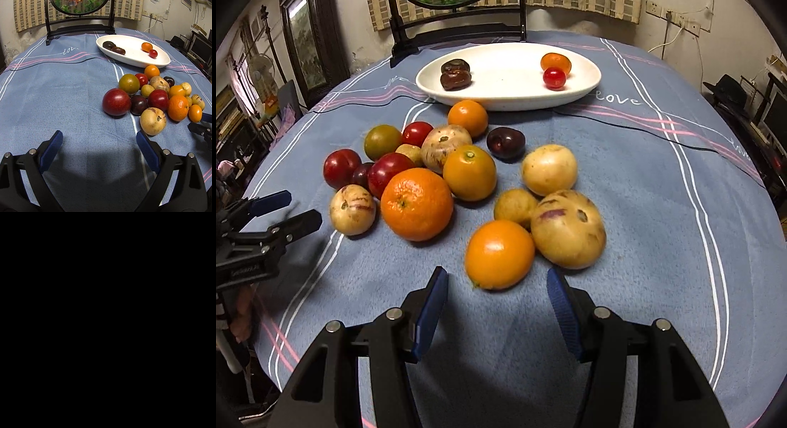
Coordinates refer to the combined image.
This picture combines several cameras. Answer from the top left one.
Calculate the distance from the blue tablecloth at (66,97) to the big red plum at (116,102). Answer in centimeters. -> Around 8.9 cm
If I'm looking through this camera, how far away is the yellow melon at (152,121)? Answer in centimeters. -> Around 12.1 cm
Need to know the nearer one: the big red plum at (116,102) or the dark wooden stand at (79,30). -> The big red plum
camera distance: the spot at pixel (44,106) less than the spot at pixel (121,26)? -> Yes
